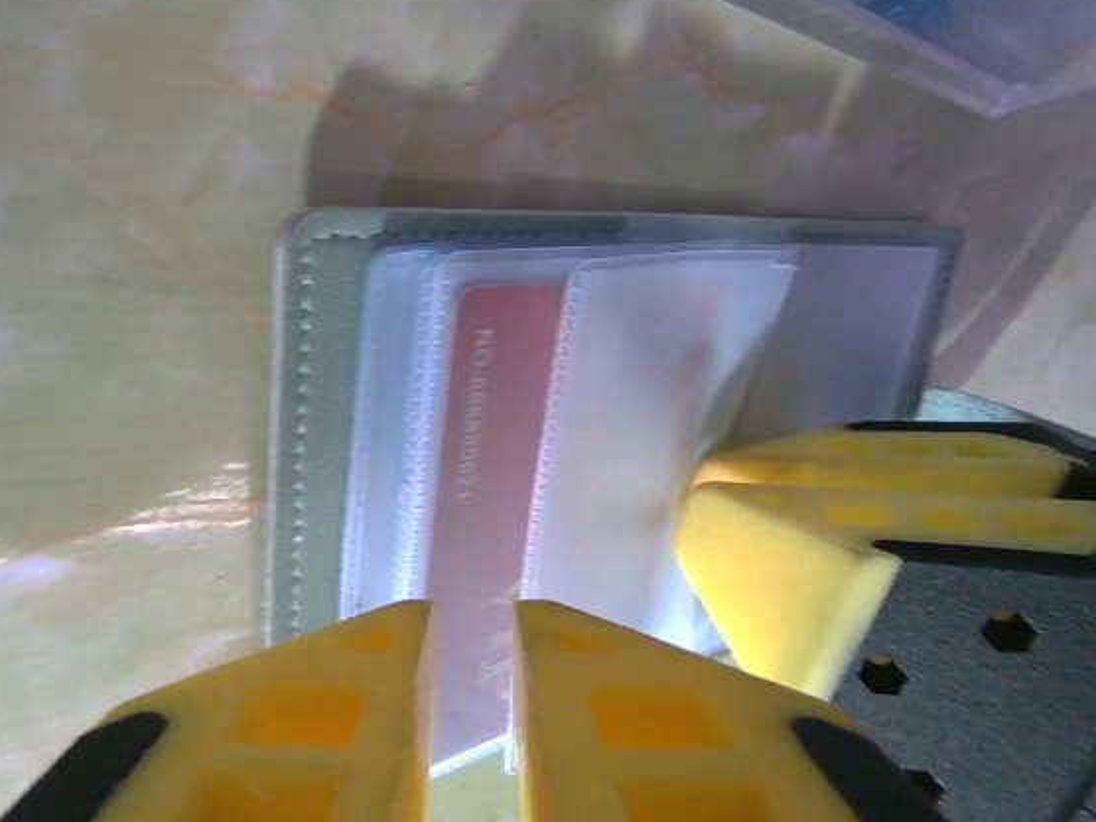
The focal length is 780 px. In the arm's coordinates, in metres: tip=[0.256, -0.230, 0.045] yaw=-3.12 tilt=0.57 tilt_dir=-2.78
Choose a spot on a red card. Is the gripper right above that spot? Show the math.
Red card: pixel (495, 470)
Where the gripper would land: (390, 502)
Error right in the picture ~ 0.018 m
Error up in the picture ~ 0.002 m
Picture right, in the arm's axes = (cos(yaw), sin(yaw)) = (cos(-3.12), sin(-3.12)) = (-1.000, -0.022)
Picture up, in the arm's axes = (-sin(yaw), cos(yaw)) = (0.022, -1.000)
Move = error right * picture right + error up * picture up = 0.018 * (-1.000, -0.022) + 0.002 * (0.022, -1.000) = (-0.018, -0.002) m
New position = tip + move = (0.256, -0.230) + (-0.018, -0.002) = (0.238, -0.232) m
Length of the move = sqrt((-0.018)**2 + (-0.002)**2) = 0.018 m
Lined up (within 0.02 m)? 0.018 < 0.02, so yes
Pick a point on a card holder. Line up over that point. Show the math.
Card holder: pixel (318, 448)
Where the gripper would land: (390, 502)
Error right in the picture ~ -0.009 m
Error up in the picture ~ 0.009 m
Picture right, in the arm's axes = (cos(yaw), sin(yaw)) = (cos(-3.12), sin(-3.12)) = (-1.000, -0.022)
Picture up, in the arm's axes = (-sin(yaw), cos(yaw)) = (0.022, -1.000)
Move = error right * picture right + error up * picture up = -0.009 * (-1.000, -0.022) + 0.009 * (0.022, -1.000) = (0.009, -0.009) m
New position = tip + move = (0.256, -0.230) + (0.009, -0.009) = (0.265, -0.239) m
Length of the move = sqrt(0.009**2 + (-0.009)**2) = 0.013 m
Already lined up (within 0.02 m)? 0.013 < 0.02, so yes
